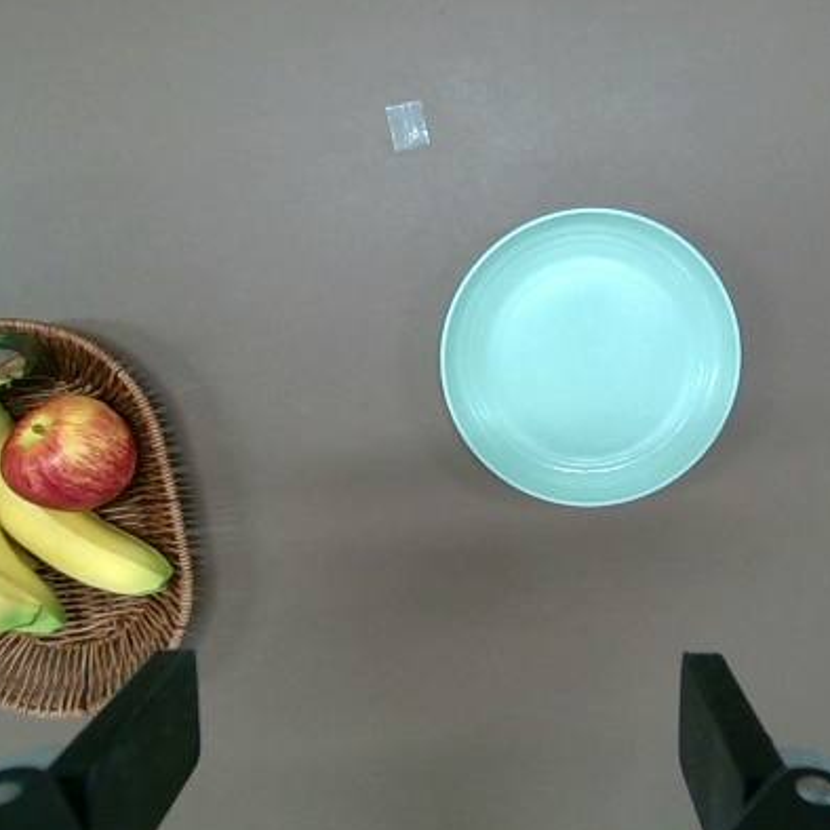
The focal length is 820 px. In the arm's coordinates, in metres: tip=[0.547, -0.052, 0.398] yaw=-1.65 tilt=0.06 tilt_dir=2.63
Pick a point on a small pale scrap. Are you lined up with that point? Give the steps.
Small pale scrap: pixel (407, 125)
Where the gripper would land: (493, 368)
Gap right in the picture ≈ -0.055 m
Gap up in the picture ≈ 0.163 m
Picture right, in the arm's axes = (cos(yaw), sin(yaw)) = (cos(-1.65), sin(-1.65)) = (-0.079, -0.997)
Picture up, in the arm's axes = (-sin(yaw), cos(yaw)) = (0.997, -0.079)
Move = gap right · picture right + gap up · picture up = -0.055 · (-0.079, -0.997) + 0.163 · (0.997, -0.079) = (0.167, 0.042) m
Goal = tip + move = (0.547, -0.052) + (0.167, 0.042) = (0.714, -0.010) m
Distance to move = √(0.167² + 0.042²) = 0.172 m
Lined up (within 0.02 m)? 0.172 ≥ 0.02, so no
